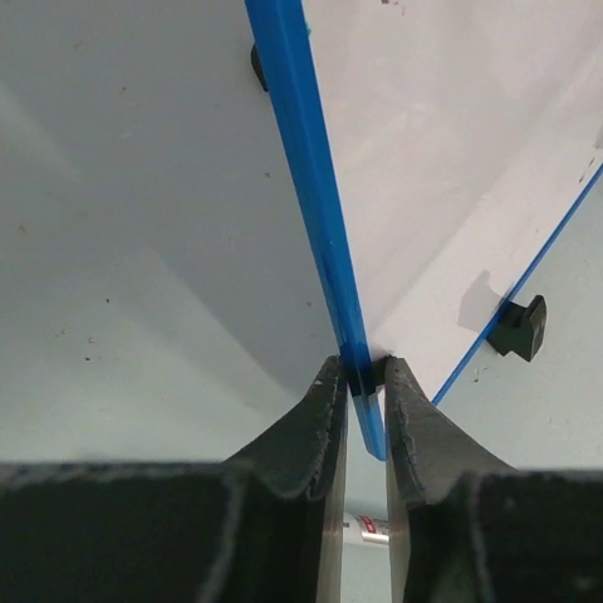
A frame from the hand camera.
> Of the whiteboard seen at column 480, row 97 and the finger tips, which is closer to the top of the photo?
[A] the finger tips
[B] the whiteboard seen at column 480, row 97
[B] the whiteboard seen at column 480, row 97
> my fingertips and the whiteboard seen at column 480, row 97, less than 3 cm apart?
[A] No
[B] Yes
[A] No
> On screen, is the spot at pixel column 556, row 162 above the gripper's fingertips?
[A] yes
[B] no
[A] yes
